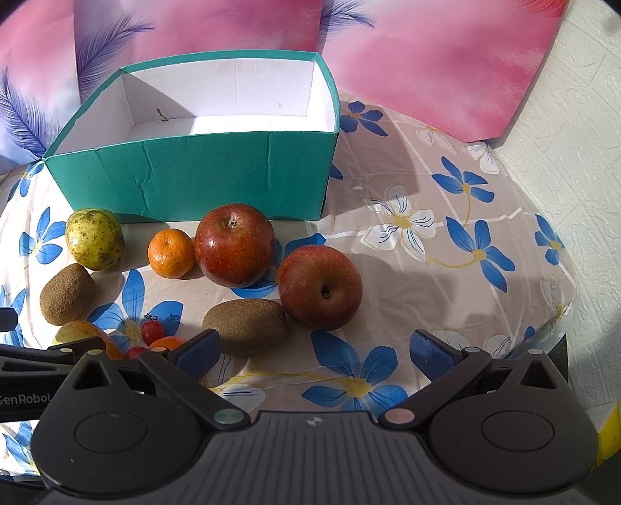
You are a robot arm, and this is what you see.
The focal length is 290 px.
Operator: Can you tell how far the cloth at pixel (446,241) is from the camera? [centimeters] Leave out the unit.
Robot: 30.7
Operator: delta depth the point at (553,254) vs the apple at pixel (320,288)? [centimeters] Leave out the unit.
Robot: 12.2
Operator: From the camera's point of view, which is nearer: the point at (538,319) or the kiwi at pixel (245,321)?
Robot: kiwi at pixel (245,321)
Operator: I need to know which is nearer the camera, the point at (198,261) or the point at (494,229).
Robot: point at (198,261)
